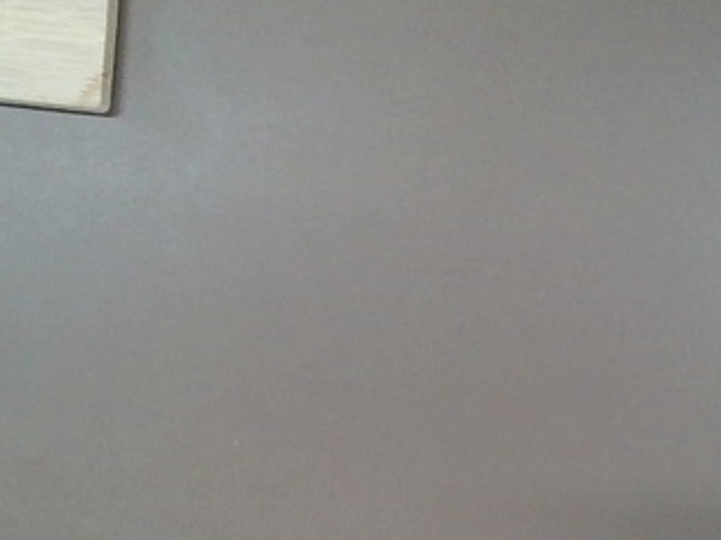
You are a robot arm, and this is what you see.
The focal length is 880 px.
Find the depth of the point at (77, 369).
Answer: roughly 58.6 cm
Say the depth of the point at (426, 66).
Answer: roughly 57.2 cm
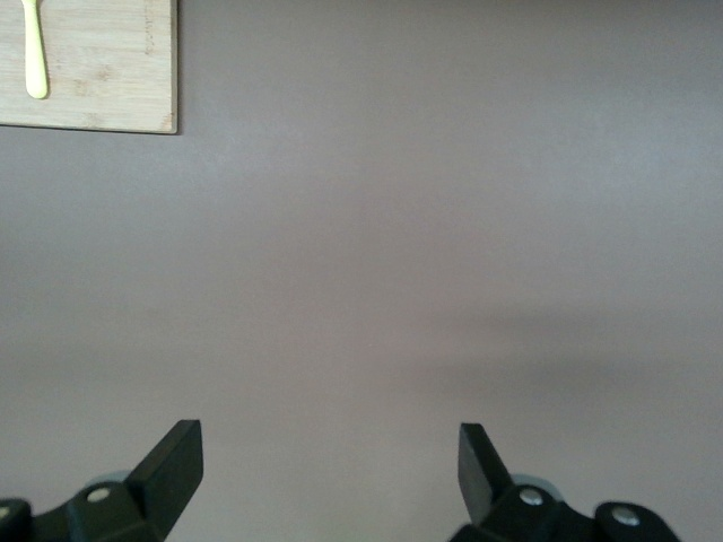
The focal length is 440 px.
Find the depth of the point at (147, 307).
Answer: roughly 58.1 cm
Say the depth of the point at (495, 267).
Answer: roughly 57.3 cm
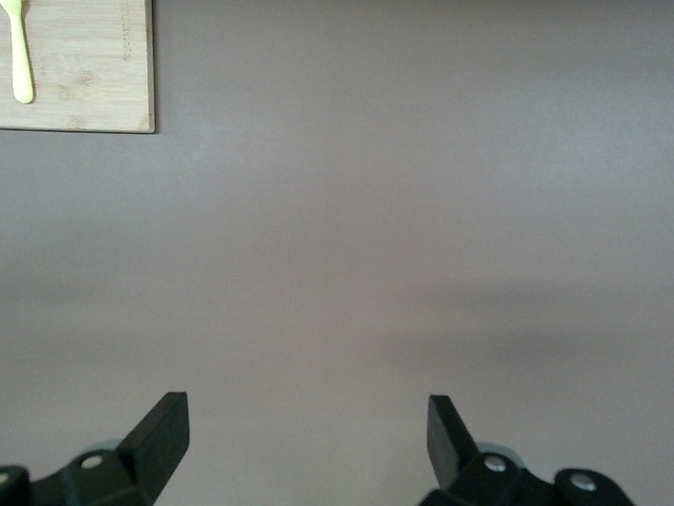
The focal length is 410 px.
Find the depth of the point at (13, 198).
Answer: roughly 56.1 cm
Say the depth of the point at (300, 349).
Answer: roughly 59.5 cm
